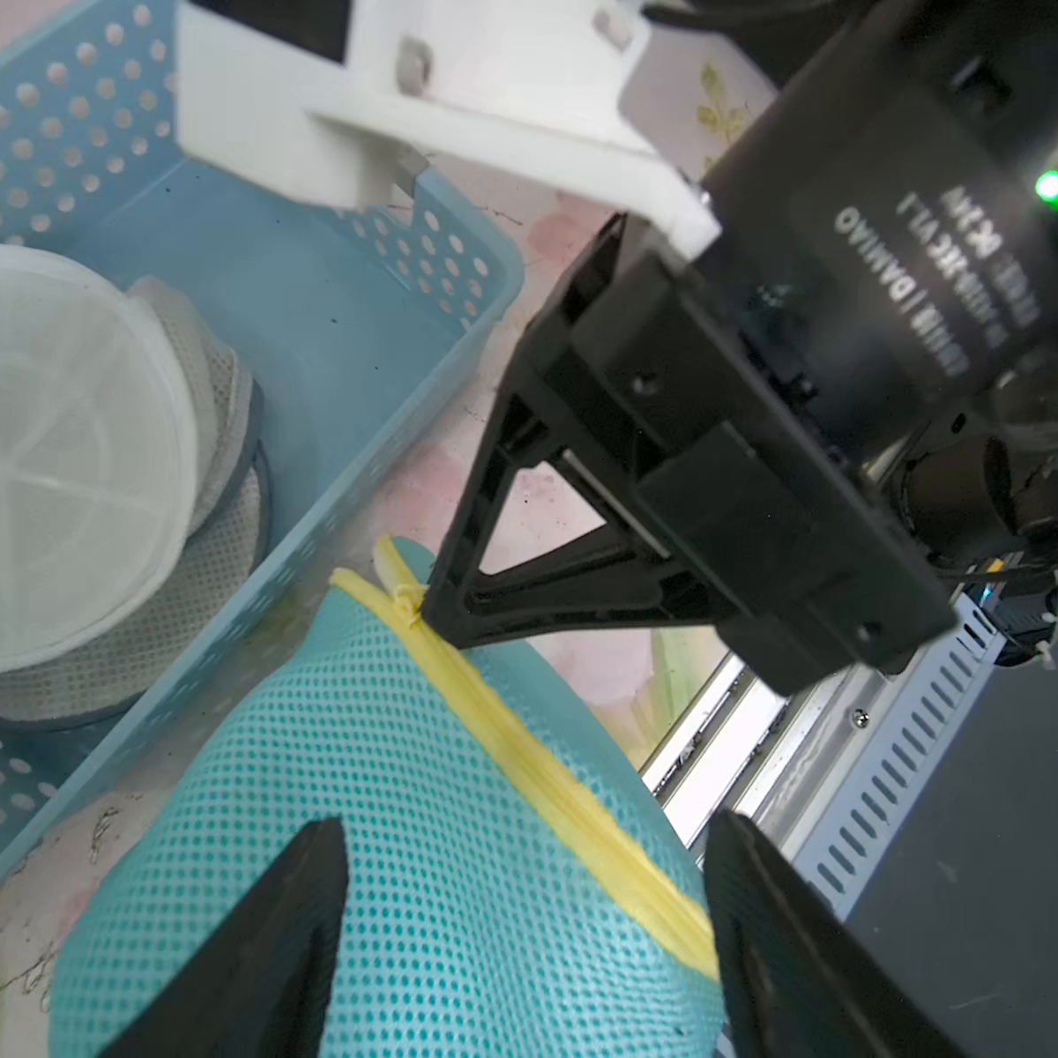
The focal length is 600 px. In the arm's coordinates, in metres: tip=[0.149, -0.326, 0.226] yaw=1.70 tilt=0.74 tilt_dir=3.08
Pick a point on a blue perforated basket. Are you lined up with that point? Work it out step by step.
Blue perforated basket: at (40, 156)
Going straight down, the gripper lands at: (487, 789)
Error right in the image: about -0.196 m
Error up in the image: about 0.239 m
Image right, in the arm's axes = (cos(yaw), sin(yaw)) = (cos(1.70), sin(1.70)) = (-0.129, 0.992)
Image up, in the arm's axes = (-sin(yaw), cos(yaw)) = (-0.992, -0.129)
Move = error right * image right + error up * image up = -0.196 * (-0.129, 0.992) + 0.239 * (-0.992, -0.129) = (-0.212, -0.225) m
Target = tip + move = (0.149, -0.326) + (-0.212, -0.225) = (-0.063, -0.551) m
Length of the move = sqrt((-0.212)^2 + (-0.225)^2) = 0.309 m
Lined up (within 0.02 m)? 0.309 >= 0.02, so no
